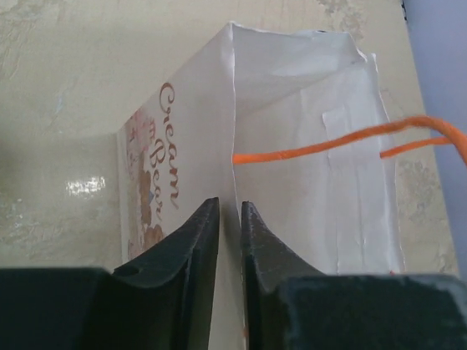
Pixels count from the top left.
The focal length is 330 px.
Input: Determine if the paper bag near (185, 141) is positioned left of the end effector. Yes or no?
Output: yes
Input: Tell me how much farther the gripper must advance to line up with the paper bag. No need to be exact.
Output: 0.05 m
